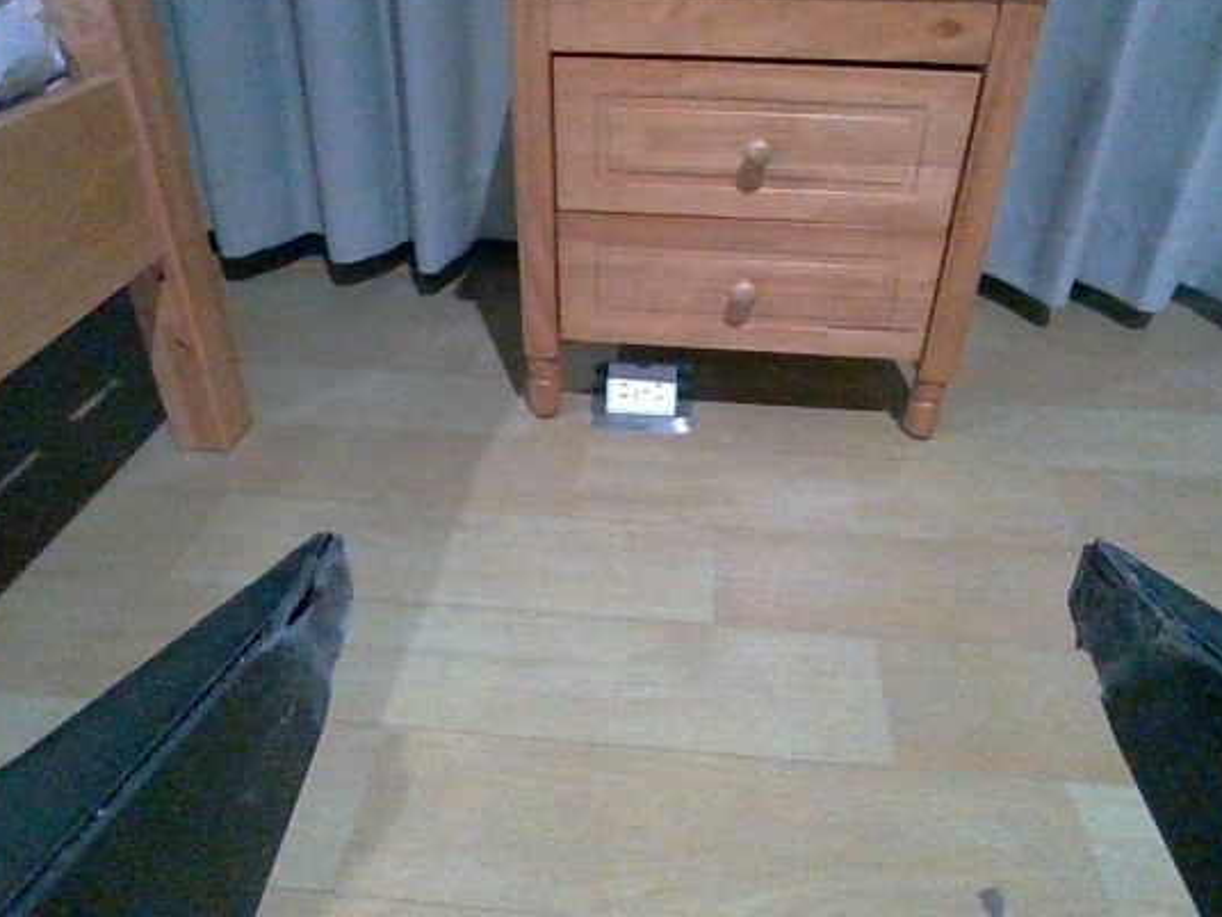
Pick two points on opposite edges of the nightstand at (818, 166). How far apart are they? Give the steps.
True size ~ 43.7 cm
Edge pixels: (517, 150), (1001, 177)
Size in the image = sqrt((1001 - 517)**2 + (177 - 150)**2) = 485 px
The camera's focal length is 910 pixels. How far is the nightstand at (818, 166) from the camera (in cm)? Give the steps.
Depth = focal length * true size / size in the image = 910 * 43.7 / 485 = 82.0 cm
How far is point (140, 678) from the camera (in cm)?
7.5
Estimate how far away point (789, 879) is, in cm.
58.6
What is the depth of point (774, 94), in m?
0.80
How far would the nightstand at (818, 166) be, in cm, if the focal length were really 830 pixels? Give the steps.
Depth = focal length * true size / size in the image = 830 * 43.7 / 485 = 74.8 cm
